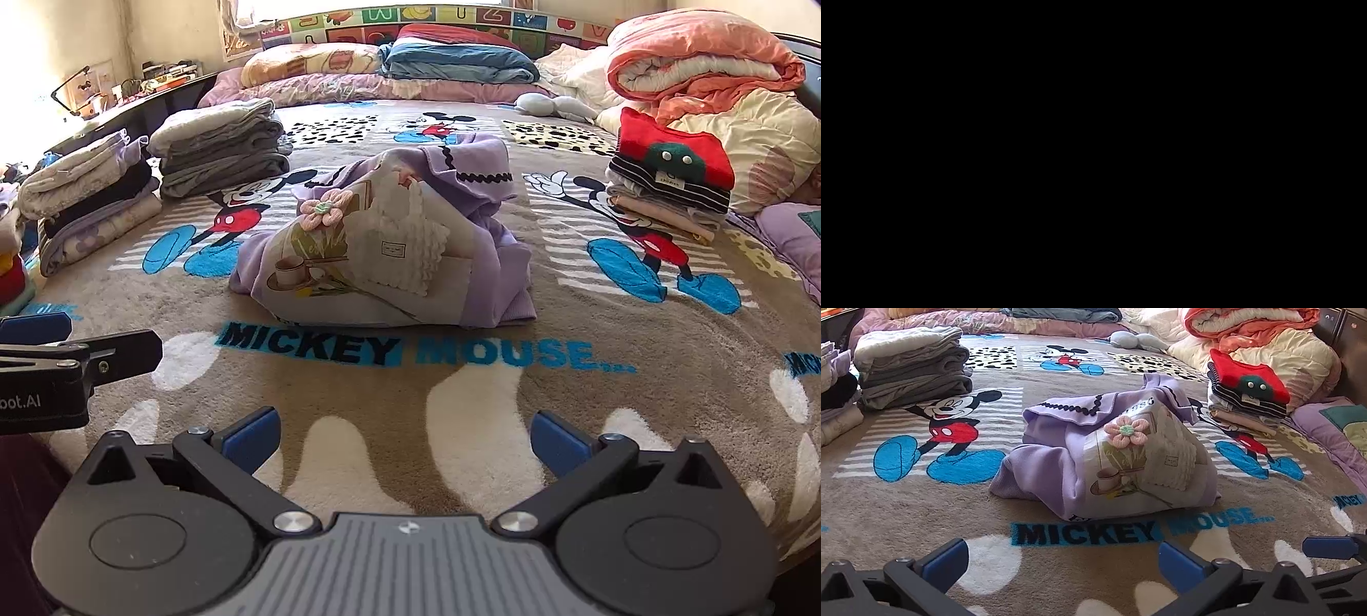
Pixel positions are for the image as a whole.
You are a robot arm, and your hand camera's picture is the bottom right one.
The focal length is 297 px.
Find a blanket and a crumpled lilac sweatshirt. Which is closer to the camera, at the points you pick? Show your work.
Blanket: pixel (912, 503), depth ≈ 31.4 cm
Crumpled lilac sweatshirt: pixel (1102, 456), depth ≈ 27.3 cm
Depths: 27.3 < 31.4
Closer: crumpled lilac sweatshirt
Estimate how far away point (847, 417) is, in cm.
43.5
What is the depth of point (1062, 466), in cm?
30.8
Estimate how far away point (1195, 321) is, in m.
0.900
